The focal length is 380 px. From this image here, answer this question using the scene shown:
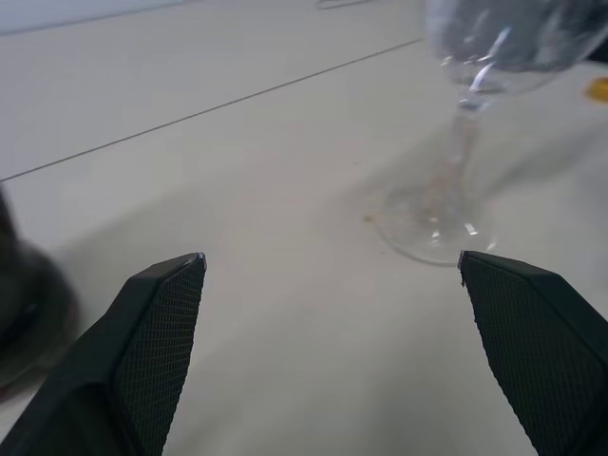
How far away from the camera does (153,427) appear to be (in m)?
0.066

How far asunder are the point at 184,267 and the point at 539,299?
75 millimetres

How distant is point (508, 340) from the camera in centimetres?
7.9

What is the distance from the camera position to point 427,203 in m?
0.231

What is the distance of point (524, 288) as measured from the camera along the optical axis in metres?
0.075

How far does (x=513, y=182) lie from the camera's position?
245 mm

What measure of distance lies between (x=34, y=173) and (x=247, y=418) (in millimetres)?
245

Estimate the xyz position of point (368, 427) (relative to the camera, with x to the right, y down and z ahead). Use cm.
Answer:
(2.4, 7.2, 13.5)

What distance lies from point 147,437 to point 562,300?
0.258ft

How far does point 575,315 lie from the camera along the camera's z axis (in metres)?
0.065

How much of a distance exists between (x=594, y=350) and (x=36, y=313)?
0.559 feet

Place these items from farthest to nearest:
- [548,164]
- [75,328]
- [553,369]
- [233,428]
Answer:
[548,164]
[75,328]
[233,428]
[553,369]

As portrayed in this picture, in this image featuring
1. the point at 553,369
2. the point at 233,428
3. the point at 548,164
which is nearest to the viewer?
the point at 553,369

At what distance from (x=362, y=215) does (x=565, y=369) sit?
16.6cm

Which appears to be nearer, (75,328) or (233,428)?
(233,428)

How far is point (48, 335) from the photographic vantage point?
0.480 feet

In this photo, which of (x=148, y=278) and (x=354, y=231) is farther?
(x=354, y=231)

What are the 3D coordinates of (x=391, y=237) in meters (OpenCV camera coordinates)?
(0.050, 0.004, 0.212)

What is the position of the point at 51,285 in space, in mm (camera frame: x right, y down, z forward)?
(-104, 23, 154)

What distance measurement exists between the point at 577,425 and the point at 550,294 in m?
0.022

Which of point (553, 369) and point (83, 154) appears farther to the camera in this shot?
point (83, 154)

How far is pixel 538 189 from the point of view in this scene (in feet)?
0.789

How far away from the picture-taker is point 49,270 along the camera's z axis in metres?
0.158
